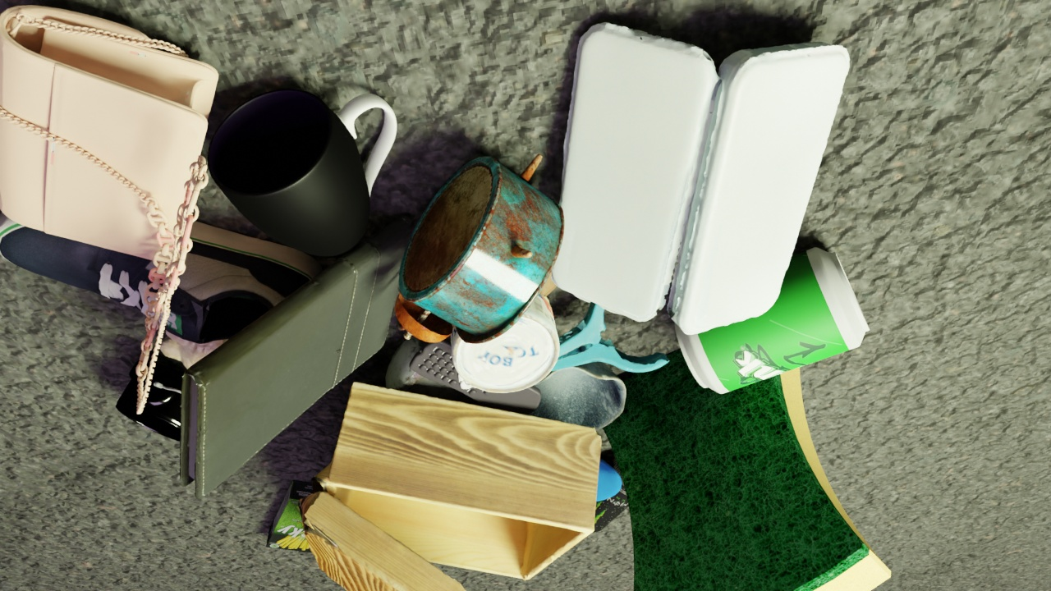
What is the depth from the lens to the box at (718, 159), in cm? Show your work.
Opposite edges: (734, 52), (693, 334)
True span across the line of sight ≈ 19.1 cm
Span in pixels = √((734 - 693)² + (334 - 52)²) = 285 px
Focal length ≈ 750 px
Distance = focal length × true span / span in pixels = 750 × 19.1 / 285 = 50.3 cm
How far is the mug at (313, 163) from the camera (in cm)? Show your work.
Opposite edges: (207, 148), (391, 147)
True span across the line of sight ≈ 12.3 cm
Span in pixels = √((391 - 207)² + (148 - 147)²) = 184 px
Distance = focal length × true span / span in pixels = 750 × 12.3 / 184 = 50.1 cm
